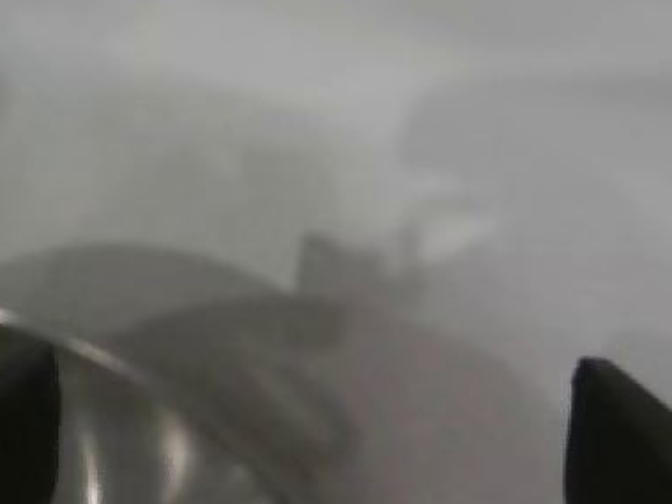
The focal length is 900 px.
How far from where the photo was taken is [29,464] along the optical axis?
110 mm

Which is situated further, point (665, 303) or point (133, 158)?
point (133, 158)

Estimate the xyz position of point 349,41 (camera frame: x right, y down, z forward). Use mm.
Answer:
(4, -57, 244)

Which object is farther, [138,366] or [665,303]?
[138,366]

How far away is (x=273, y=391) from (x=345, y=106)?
8.0 centimetres

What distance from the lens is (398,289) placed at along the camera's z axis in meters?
0.241

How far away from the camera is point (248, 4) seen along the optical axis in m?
0.251

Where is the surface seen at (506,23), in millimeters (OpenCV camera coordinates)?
(44, -59, 233)

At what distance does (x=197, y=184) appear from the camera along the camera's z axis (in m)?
0.256

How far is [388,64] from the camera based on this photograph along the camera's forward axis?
0.790 feet

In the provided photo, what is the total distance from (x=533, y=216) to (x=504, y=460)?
62 mm

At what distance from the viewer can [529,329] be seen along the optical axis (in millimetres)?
232

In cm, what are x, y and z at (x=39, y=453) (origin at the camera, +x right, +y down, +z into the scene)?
(-3.6, 2.5, 11.4)

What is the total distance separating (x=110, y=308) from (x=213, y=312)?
0.105 feet

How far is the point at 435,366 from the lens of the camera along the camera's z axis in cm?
23.9

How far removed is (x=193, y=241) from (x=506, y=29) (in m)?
0.104

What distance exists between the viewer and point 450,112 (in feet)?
0.777

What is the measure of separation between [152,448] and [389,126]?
11.1cm

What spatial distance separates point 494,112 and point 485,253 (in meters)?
0.037

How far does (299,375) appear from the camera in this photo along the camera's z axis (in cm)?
25.0
